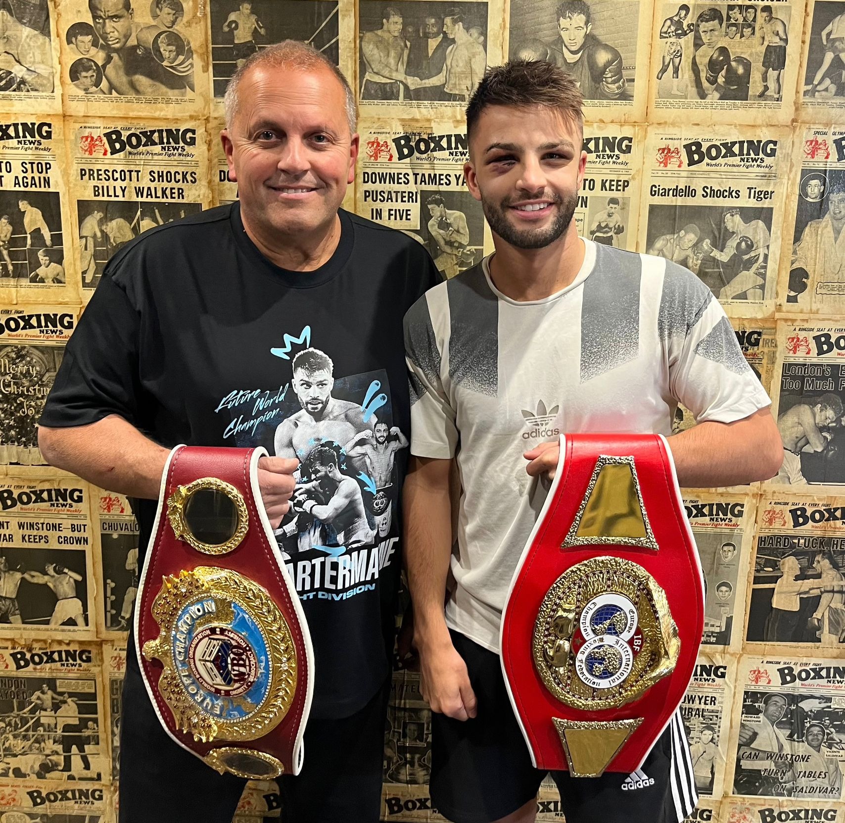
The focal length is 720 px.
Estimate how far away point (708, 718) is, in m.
1.734
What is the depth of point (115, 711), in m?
1.760
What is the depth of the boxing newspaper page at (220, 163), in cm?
152.2
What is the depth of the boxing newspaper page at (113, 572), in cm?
169.3
